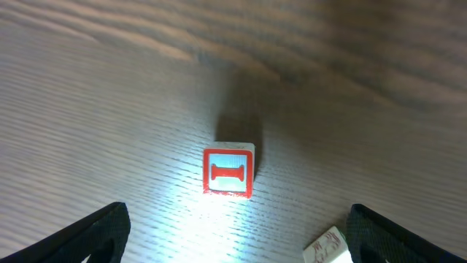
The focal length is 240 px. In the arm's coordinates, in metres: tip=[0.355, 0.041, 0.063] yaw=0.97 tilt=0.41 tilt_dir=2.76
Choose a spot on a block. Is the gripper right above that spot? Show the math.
Block: pixel (228, 156)
Spot straight below the gripper: (240, 185)
Error right in the image ≈ -0.007 m
Error up in the image ≈ 0.017 m
Image right, in the arm's axes = (cos(yaw), sin(yaw)) = (cos(0.97), sin(0.97)) = (0.565, 0.825)
Image up, in the arm's axes = (-sin(yaw), cos(yaw)) = (-0.825, 0.565)
Move = error right × image right + error up × image up = -0.007 × (0.565, 0.825) + 0.017 × (-0.825, 0.565) = (-0.018, 0.004) m
Target = tip + move = (0.355, 0.041) + (-0.018, 0.004) = (0.337, 0.045) m
Distance to move = √((-0.018)² + 0.004²) = 0.018 m
Lined up (within 0.02 m)? 0.018 < 0.02, so yes
